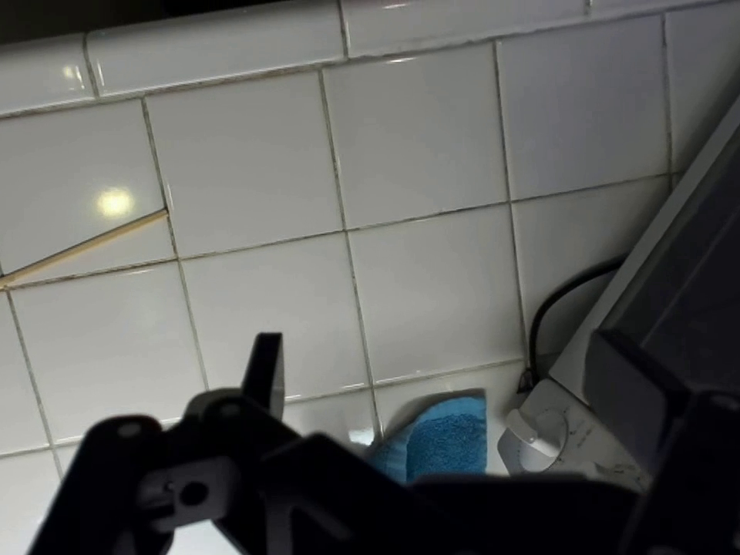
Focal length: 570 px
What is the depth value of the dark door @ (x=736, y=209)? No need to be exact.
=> ~34 cm
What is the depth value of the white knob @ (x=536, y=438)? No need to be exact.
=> ~33 cm
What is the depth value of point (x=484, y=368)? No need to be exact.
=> ~41 cm
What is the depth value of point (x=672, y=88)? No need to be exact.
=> ~39 cm
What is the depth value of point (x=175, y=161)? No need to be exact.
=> ~35 cm
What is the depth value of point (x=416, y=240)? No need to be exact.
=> ~38 cm
